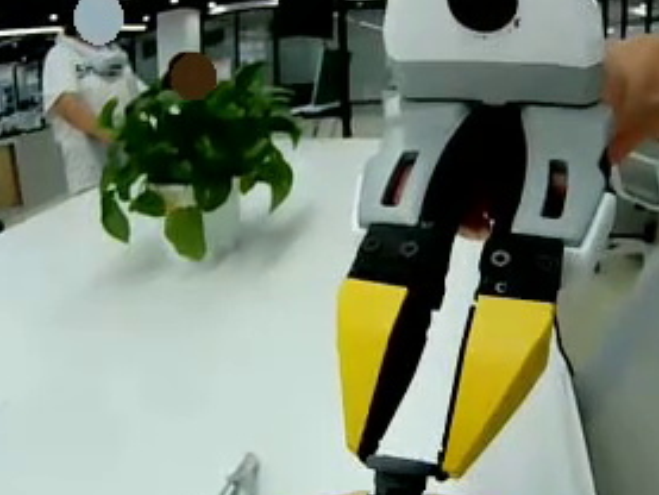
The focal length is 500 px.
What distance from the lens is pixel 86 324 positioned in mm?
608

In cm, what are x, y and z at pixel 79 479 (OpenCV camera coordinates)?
(-21.4, 18.6, 35.0)

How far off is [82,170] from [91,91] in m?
0.260

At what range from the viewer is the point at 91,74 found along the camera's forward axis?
148.6 centimetres

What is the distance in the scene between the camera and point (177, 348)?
1.798 ft

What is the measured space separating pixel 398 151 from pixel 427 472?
106 millimetres

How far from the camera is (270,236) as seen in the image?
88.9 cm

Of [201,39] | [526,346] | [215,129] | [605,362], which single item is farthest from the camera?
[201,39]

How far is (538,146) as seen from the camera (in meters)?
0.151

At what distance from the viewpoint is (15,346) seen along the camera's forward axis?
0.557 m

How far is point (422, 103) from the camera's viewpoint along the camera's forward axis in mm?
181

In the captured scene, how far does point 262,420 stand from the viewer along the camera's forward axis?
1.392 ft

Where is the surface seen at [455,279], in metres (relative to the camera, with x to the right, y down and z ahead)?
(0.174, 0.043, 0.679)

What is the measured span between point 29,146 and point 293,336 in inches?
188.32

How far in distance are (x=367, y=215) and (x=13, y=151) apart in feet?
16.471

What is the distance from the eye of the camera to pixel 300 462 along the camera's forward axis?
37.2 cm

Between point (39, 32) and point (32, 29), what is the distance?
113 mm

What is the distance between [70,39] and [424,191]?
175.7 centimetres

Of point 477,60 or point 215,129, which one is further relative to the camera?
point 215,129

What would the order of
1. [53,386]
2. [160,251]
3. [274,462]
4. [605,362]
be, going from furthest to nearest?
[160,251]
[53,386]
[605,362]
[274,462]

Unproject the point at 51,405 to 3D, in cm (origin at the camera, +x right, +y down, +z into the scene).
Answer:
(-29.1, 15.5, 44.3)

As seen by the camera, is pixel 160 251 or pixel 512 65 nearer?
pixel 512 65

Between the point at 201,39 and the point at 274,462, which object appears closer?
the point at 274,462
